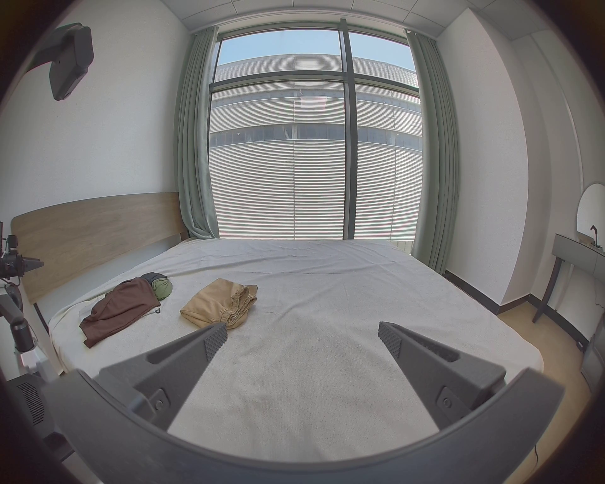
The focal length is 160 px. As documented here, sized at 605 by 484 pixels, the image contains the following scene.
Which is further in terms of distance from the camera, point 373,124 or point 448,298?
point 373,124

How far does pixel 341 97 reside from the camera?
1.257 m

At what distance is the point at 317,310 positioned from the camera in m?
0.543

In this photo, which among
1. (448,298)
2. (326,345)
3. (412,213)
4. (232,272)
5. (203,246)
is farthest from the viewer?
(412,213)

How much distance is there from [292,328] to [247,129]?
5.473ft

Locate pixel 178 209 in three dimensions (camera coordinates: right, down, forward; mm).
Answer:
(-1181, -309, 1309)

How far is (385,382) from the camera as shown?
0.267m

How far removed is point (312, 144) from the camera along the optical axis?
139.4 centimetres

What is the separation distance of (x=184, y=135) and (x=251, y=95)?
761mm

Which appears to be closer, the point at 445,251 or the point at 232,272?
the point at 232,272

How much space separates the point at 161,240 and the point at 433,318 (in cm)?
179.6

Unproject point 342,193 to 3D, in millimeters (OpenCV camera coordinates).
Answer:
(384, -476, 1521)

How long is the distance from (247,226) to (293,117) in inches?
45.63

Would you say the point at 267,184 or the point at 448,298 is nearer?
the point at 448,298

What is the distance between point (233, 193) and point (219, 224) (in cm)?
35.3

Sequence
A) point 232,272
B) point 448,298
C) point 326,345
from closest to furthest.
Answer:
point 326,345 < point 448,298 < point 232,272

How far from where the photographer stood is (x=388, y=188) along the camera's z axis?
1405 mm

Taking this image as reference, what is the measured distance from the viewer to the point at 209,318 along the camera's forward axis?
44.4cm

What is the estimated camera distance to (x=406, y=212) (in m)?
1.447

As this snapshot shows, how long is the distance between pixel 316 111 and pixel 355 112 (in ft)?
1.194

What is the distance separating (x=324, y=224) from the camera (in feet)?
5.264

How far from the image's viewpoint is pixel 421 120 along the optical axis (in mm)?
1137

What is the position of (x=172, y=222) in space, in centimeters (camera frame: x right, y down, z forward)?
(-118.2, -17.8, 123.7)
